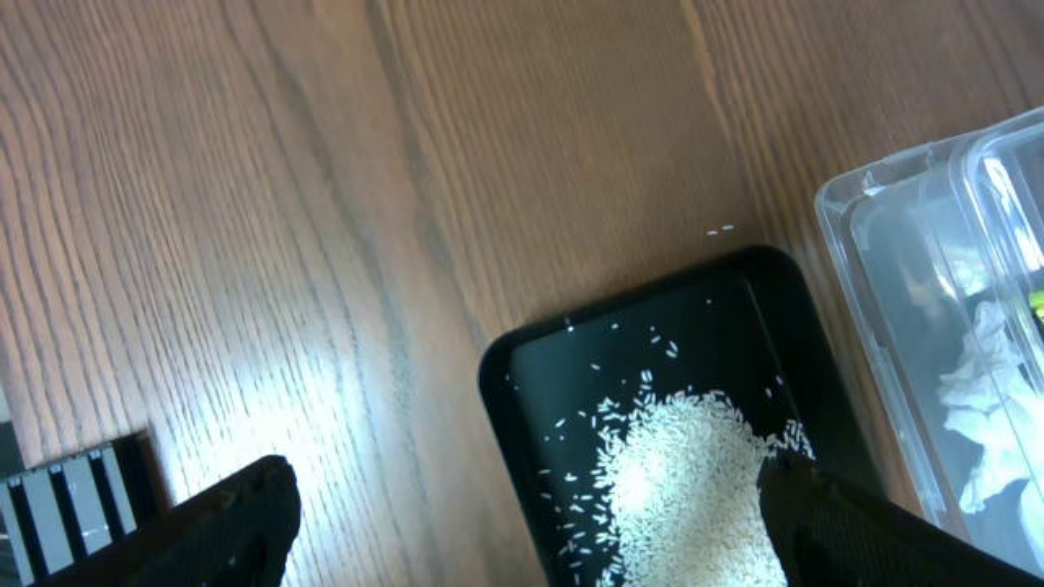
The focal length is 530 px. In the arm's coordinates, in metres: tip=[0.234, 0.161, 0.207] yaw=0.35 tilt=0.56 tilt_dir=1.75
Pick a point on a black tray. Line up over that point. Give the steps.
Black tray: at (734, 310)
Going straight down, the gripper lands at: (483, 386)
Gap right in the image ≈ 0.152 m
Gap up in the image ≈ 0.047 m
Image right, in the arm's axes = (cos(yaw), sin(yaw)) = (cos(0.35), sin(0.35)) = (0.939, 0.343)
Image up, in the arm's axes = (-sin(yaw), cos(yaw)) = (-0.343, 0.939)
Move = gap right × image right + gap up × image up = 0.152 × (0.939, 0.343) + 0.047 × (-0.343, 0.939) = (0.127, 0.096) m
New position = tip + move = (0.234, 0.161) + (0.127, 0.096) = (0.361, 0.257) m
Distance to move = √(0.127² + 0.096²) = 0.159 m
Lined up before moving (within 0.02 m)? 0.159 ≥ 0.02, so no
